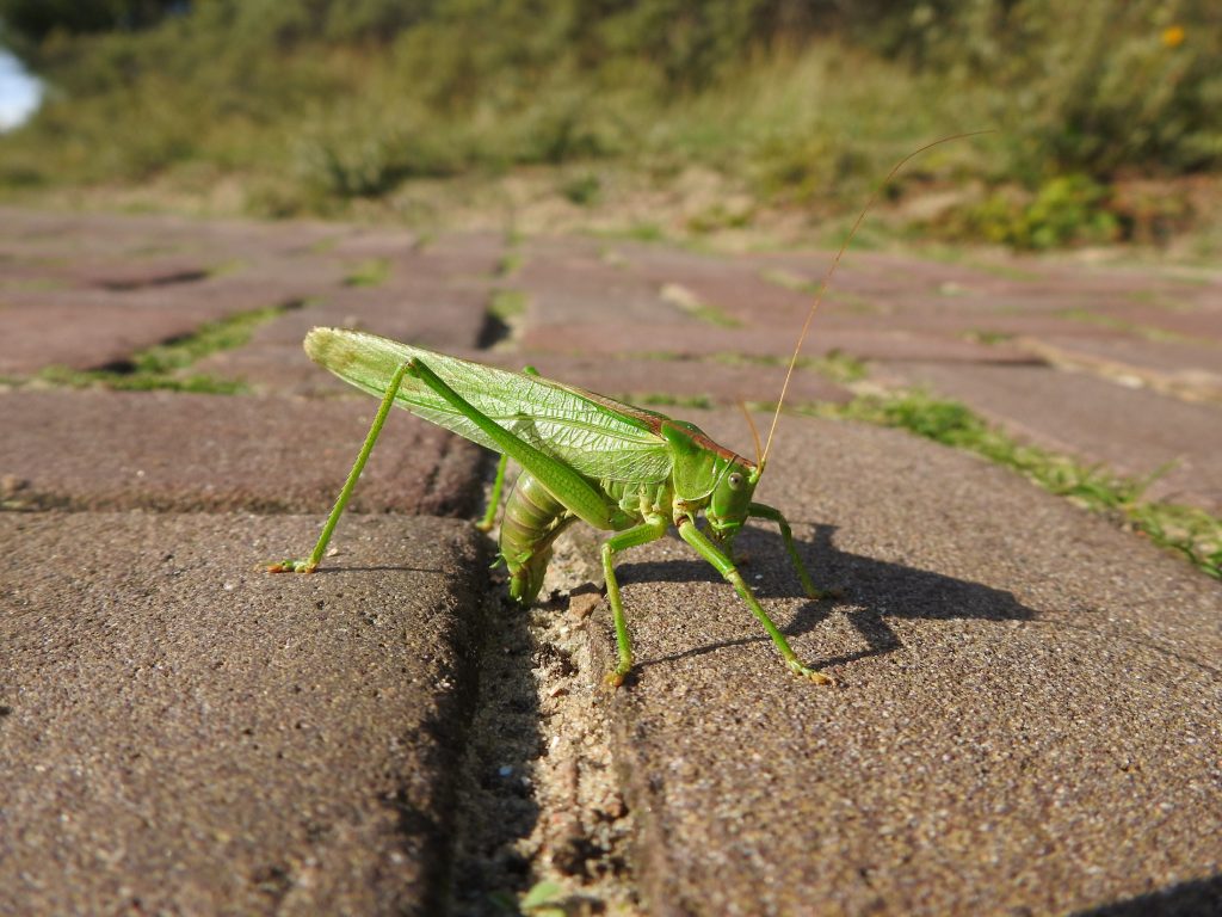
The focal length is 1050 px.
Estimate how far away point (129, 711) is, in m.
0.07
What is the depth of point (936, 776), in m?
0.07
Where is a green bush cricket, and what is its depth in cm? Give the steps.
Location: (578, 461)
Endpoints: (309, 354), (822, 594)
Size in the image = √((822 − 309)² + (594 − 354)²) = 566 px
Actual size ≈ 5.3 cm
Depth = focal length × actual size ÷ size in the image = 1050 × 5.3 ÷ 566 = 9.8 cm
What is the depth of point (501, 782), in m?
0.07
